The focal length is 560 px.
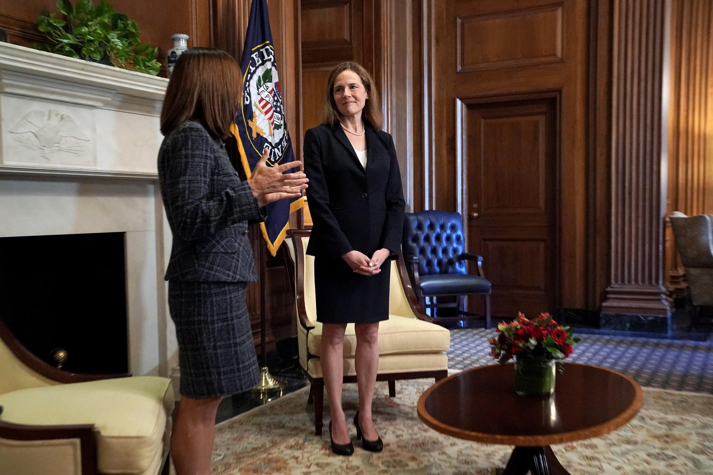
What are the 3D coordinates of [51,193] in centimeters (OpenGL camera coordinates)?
(-133, 19, -246)

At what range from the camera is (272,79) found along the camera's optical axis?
3.43 m

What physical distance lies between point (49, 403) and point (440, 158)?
4.98m

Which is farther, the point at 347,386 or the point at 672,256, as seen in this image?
the point at 672,256

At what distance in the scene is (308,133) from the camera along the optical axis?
2.33m

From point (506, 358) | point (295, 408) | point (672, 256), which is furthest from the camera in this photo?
point (672, 256)

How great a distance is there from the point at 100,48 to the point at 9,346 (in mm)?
1356

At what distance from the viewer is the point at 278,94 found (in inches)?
137

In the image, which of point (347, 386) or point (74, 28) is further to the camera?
point (347, 386)

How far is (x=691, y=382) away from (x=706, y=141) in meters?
4.12

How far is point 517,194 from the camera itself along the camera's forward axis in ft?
18.9

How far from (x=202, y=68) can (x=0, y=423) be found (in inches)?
40.0

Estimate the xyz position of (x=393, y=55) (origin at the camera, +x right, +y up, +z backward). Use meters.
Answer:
(0.38, 1.88, -5.84)

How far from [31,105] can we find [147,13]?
930 millimetres

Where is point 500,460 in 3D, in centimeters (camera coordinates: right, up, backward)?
(56, -86, -219)

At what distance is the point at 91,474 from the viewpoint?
1375 mm

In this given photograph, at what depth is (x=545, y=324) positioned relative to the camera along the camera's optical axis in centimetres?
186

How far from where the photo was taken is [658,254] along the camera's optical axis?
5.04m

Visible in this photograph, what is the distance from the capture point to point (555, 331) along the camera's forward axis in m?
1.82

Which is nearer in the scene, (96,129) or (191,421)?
(191,421)

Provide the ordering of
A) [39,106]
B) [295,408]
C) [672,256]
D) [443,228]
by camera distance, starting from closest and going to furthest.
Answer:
[39,106] < [295,408] < [443,228] < [672,256]

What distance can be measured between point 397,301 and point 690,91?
527 cm

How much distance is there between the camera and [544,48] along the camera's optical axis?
5.50 meters
